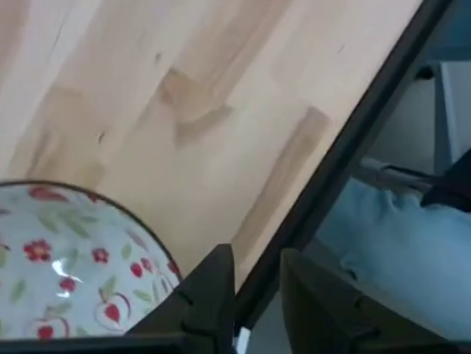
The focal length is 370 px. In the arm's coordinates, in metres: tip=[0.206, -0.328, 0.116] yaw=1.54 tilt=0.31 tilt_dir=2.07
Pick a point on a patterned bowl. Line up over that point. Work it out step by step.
Patterned bowl: at (27, 262)
Spot straight below the gripper: (196, 198)
Gap right in the image ≈ -0.090 m
Gap up in the image ≈ -0.028 m
Image right, in the arm's axes = (cos(yaw), sin(yaw)) = (cos(1.54), sin(1.54)) = (0.031, 1.000)
Image up, in the arm's axes = (-sin(yaw), cos(yaw)) = (-1.000, 0.031)
Move = gap right × image right + gap up × image up = -0.090 × (0.031, 1.000) + (-0.028) × (-1.000, 0.031) = (0.025, -0.091) m
Goal = tip + move = (0.206, -0.328) + (0.025, -0.091) = (0.231, -0.419) m
Distance to move = √(0.025² + (-0.091)²) = 0.094 m
Lined up already (within 0.02 m)? 0.094 ≥ 0.02, so no
